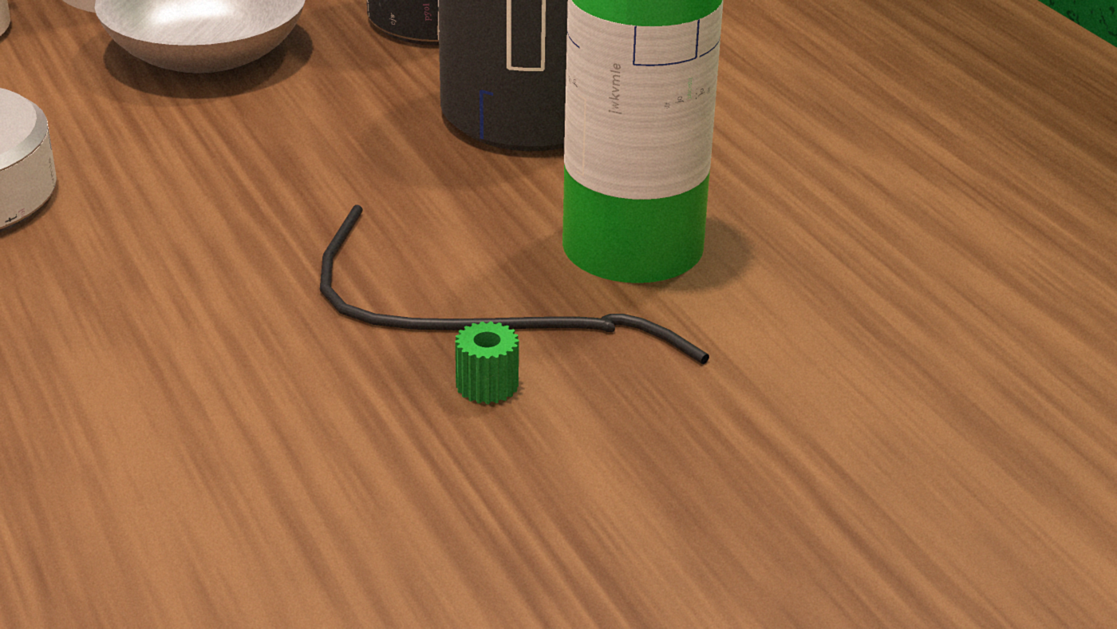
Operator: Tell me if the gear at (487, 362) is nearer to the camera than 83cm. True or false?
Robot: True.
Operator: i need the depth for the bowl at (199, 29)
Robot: ~90.6cm.
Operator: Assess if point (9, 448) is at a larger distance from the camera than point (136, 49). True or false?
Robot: False.
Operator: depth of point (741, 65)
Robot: ~89.3cm.
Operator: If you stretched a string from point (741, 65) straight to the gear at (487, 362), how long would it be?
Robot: ~30.7cm.
